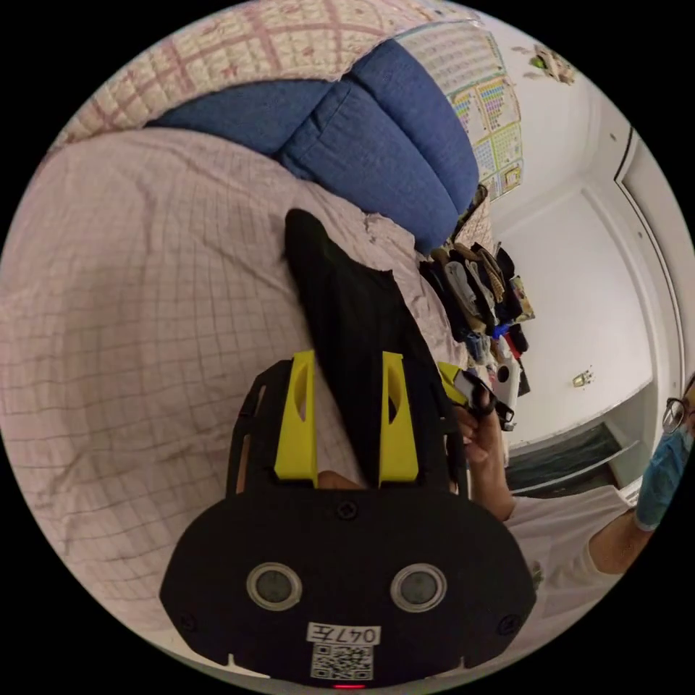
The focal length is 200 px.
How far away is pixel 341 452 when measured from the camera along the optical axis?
23.5 centimetres

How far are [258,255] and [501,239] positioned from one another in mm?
3110

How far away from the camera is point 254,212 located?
0.284 meters

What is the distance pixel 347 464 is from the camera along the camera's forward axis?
234mm

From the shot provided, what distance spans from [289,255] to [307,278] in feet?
0.202

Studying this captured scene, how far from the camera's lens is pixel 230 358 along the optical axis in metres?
0.184

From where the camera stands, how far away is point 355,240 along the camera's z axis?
521 millimetres

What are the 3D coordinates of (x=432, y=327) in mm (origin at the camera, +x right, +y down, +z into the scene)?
(300, -92, 723)

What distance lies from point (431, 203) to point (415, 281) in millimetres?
420

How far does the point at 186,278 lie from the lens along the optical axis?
0.172 metres

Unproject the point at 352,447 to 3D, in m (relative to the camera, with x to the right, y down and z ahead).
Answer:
(0.000, 0.124, 0.251)

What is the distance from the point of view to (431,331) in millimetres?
693

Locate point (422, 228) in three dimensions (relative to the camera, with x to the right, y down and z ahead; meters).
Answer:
(0.356, -0.625, 0.886)

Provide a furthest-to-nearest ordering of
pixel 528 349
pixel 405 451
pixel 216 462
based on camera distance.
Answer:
pixel 528 349 → pixel 216 462 → pixel 405 451

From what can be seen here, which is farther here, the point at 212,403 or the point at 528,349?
the point at 528,349

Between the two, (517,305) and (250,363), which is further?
(517,305)

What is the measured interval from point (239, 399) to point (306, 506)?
15.9cm

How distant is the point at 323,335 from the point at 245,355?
0.104m

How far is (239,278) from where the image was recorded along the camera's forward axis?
225 mm

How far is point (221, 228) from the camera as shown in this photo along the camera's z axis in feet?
0.735

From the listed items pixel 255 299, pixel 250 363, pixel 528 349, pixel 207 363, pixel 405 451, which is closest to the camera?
pixel 405 451

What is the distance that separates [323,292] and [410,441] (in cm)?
23.8
